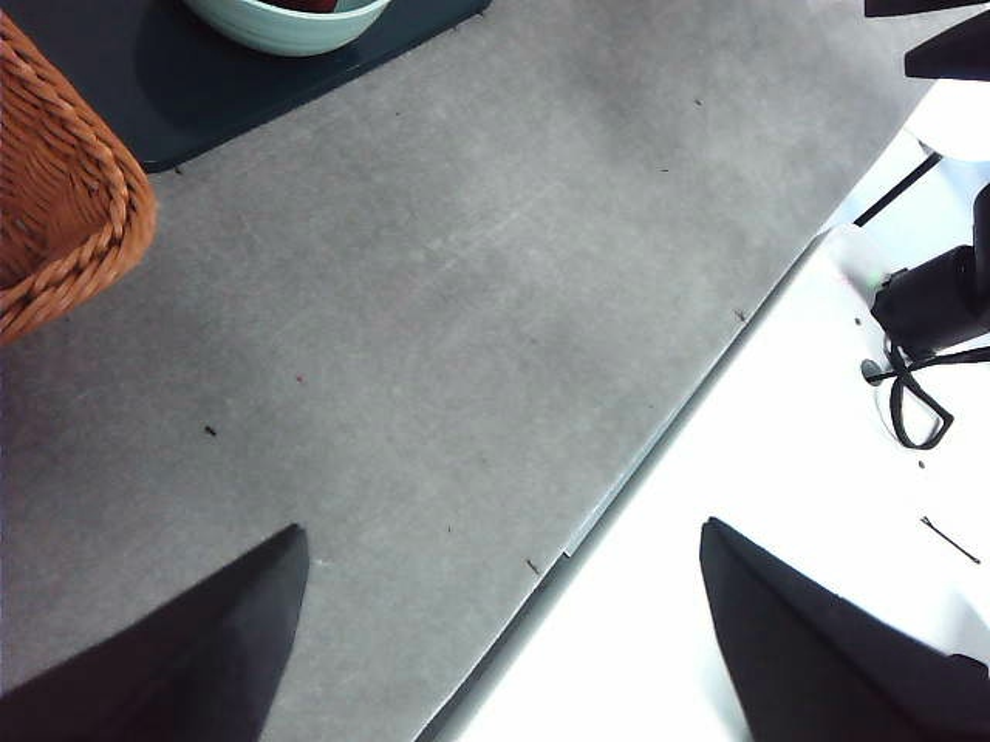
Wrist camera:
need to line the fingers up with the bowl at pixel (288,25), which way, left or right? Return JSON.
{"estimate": "left"}
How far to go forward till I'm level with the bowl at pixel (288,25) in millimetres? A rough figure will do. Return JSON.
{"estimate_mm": 242}
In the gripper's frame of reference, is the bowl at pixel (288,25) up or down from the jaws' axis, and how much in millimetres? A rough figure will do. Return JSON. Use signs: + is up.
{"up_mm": 106}
